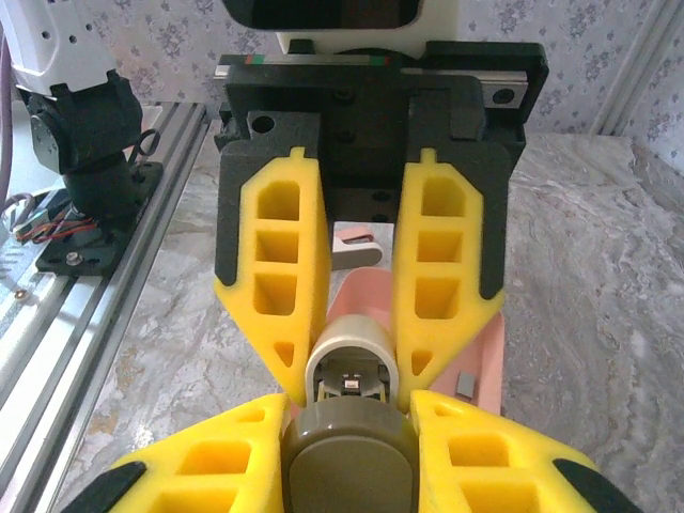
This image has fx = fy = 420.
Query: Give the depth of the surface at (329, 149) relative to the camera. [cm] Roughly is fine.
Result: ~13cm.
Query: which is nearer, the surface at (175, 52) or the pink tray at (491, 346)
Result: The pink tray at (491, 346).
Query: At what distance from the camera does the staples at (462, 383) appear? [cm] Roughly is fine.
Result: ~32cm.
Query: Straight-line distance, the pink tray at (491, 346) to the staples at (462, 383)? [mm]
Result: ~36mm.
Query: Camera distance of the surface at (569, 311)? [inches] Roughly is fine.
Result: ~16in.
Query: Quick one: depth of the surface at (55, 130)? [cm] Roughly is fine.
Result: ~35cm.
